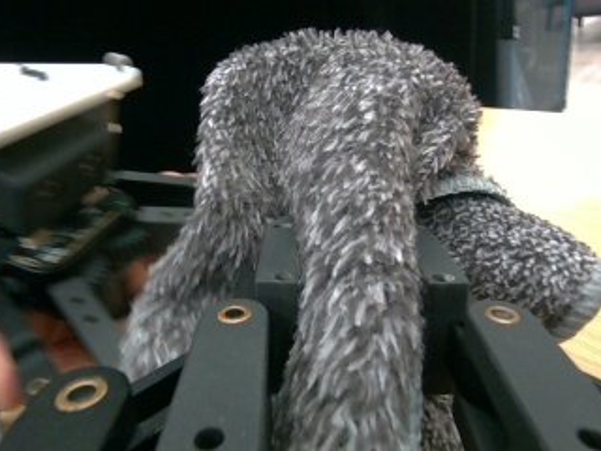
Is the camera more than 20 cm away from the cloth seen at (x=355, y=233)? Reply YES or NO.
Answer:
NO
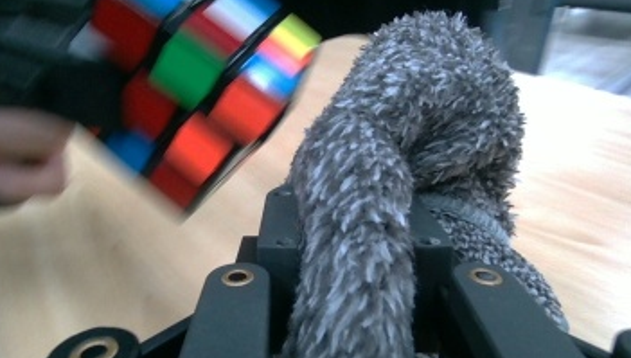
Is the camera more than 4 cm away from the cube seen at (x=198, y=76)? Reply YES or NO.
Answer:
YES
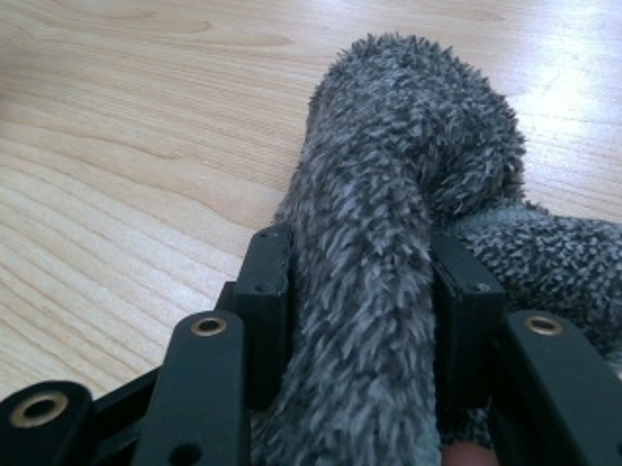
Is the camera more than 3.4 cm away from the grey fuzzy cloth seen at (x=411, y=195)? Reply YES or NO.
Answer:
YES
